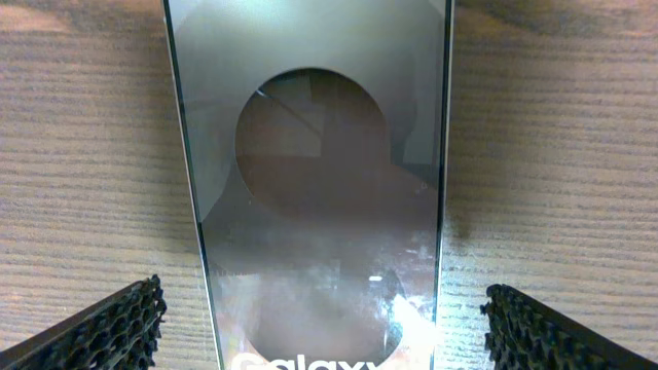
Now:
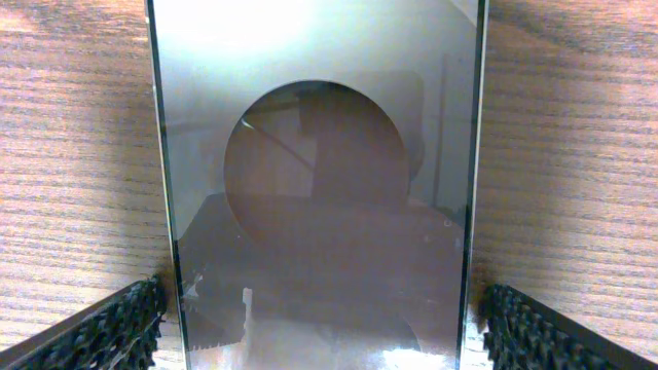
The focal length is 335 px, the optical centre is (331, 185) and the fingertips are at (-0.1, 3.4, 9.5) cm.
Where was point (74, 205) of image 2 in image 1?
[109, 179]
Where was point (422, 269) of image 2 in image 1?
[405, 225]
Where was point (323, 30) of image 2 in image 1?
[313, 24]
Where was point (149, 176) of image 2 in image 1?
[171, 153]
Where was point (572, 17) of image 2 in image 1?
[532, 4]
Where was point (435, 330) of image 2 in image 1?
[416, 275]
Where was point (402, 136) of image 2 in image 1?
[383, 112]
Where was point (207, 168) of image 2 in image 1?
[219, 144]
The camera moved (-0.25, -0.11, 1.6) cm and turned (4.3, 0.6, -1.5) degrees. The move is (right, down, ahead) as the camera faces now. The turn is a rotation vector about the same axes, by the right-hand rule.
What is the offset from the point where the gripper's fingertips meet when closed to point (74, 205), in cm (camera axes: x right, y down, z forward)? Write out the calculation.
Match in image 1: (109, 179)
Lens distortion: small
With the camera's turn undone = (109, 179) rotated by (-4.3, -0.6, 1.5) degrees = (104, 198)
Parallax in x = 104 − 74 = 30 px
Pixels from centre = 104 − 331 = -227 px
Depth = (focal length × move right − pixels from centre × move ahead) / parallax = (335 × (-0.25) − (-227) × 1.6) / 30 = (-83.75 − (-363.2)) / 30 = 279.45 / 30 = 9.3 cm
Right of the camera = (x − centre x) × depth / focal length = (74 − 331) × 9.3 / 335 = -7.1 cm
Down from the camera = (y − centre y) × depth / focal length = (205 − 185) × 9.3 / 335 = 0.6 cm
From the fingertips = (right, down, depth) − fingertips = (-7.1, 0.6, 9.3) − (-0.1, 3.4, 9.5) = (-7.0, -2.8, -0.2) cm
Between the fingers? no
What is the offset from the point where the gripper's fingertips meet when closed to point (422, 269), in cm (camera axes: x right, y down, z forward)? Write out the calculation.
Match in image 1: (405, 225)
Lens distortion: small
With the camera's turn undone = (405, 225) rotated by (-4.3, -0.6, 1.5) degrees = (401, 253)
Parallax in x = 401 − 422 = -21 px
Pixels from centre = 401 − 331 = 70 px
Depth = (focal length × move right − pixels from centre × move ahead) / parallax = (335 × (-0.25) − 70 × 1.6) / (-21) = (-83.75 − 112) / (-21) = -195.75 / (-21) = 9.3 cm
Right of the camera = (x − centre x) × depth / focal length = (422 − 331) × 9.3 / 335 = 2.5 cm
Down from the camera = (y − centre y) × depth / focal length = (269 − 185) × 9.3 / 335 = 2.3 cm
From the fingertips = (right, down, depth) − fingertips = (2.5, 2.3, 9.3) − (-0.1, 3.4, 9.5) = (2.6, -1.1, -0.2) cm
Between the fingers? maybe
